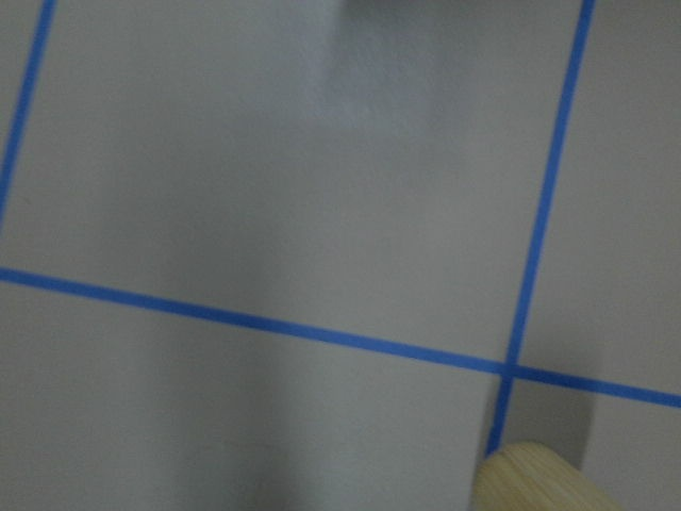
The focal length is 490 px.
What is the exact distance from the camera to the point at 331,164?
0.373 metres

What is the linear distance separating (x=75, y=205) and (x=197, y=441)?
19.7 centimetres

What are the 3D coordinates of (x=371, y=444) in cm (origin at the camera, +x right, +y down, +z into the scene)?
(2.3, 14.4, 37.2)

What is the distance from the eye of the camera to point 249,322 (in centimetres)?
36.9

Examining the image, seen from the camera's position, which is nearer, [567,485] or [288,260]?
[567,485]

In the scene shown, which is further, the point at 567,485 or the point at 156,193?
the point at 156,193

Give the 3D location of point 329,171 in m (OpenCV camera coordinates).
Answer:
(-0.009, -0.062, 0.373)

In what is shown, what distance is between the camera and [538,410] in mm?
378

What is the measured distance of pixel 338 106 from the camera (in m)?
0.373

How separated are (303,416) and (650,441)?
270mm

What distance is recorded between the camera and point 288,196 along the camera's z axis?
1.218 ft

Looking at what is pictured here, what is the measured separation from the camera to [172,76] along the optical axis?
14.51 inches

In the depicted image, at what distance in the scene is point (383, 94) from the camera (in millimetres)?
375

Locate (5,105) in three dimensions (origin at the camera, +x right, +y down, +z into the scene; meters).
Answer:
(-0.249, -0.110, 0.363)

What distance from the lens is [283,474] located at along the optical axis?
1.209 feet

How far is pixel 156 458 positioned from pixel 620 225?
1.294 ft

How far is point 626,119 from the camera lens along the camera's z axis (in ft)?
1.256

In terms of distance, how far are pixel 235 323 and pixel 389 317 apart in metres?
0.116

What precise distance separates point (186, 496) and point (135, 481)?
0.039 meters

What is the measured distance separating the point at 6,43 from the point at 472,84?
351 mm
